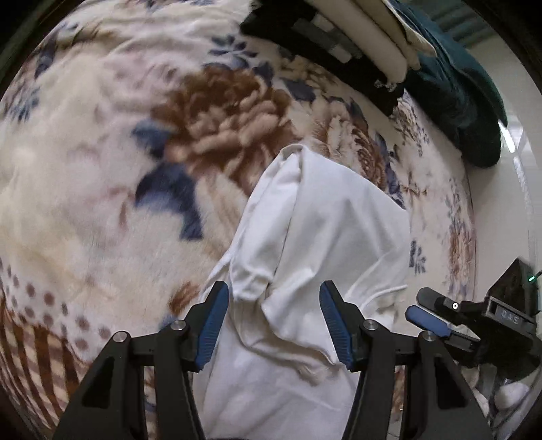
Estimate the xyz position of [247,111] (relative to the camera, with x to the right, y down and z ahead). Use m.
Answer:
(-0.023, -0.113, 0.181)

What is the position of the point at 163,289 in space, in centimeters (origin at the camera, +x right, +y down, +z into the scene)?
(-7.7, 4.6, 13.0)

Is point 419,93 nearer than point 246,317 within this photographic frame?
No

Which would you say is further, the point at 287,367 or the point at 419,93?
the point at 419,93

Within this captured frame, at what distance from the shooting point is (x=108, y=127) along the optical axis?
119 mm

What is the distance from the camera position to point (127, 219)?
12.5 centimetres

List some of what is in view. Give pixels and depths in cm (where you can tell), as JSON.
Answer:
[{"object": "teal garment", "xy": [464, 101]}, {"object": "small white shirt", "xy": [325, 237], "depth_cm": 15.0}, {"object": "floral fleece blanket", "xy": [101, 169], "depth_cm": 11.7}]

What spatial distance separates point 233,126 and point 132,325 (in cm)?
18.7

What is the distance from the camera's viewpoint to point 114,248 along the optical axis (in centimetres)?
11.8

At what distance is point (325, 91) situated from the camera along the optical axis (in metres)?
0.239

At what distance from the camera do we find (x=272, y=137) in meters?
0.187

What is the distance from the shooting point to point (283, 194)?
5.93 inches

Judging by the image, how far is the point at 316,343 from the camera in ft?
0.460

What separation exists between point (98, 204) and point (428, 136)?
0.635 meters

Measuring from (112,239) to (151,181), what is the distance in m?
0.052

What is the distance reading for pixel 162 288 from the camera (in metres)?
0.130

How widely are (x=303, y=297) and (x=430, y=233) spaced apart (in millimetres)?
307

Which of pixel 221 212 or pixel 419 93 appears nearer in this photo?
pixel 221 212
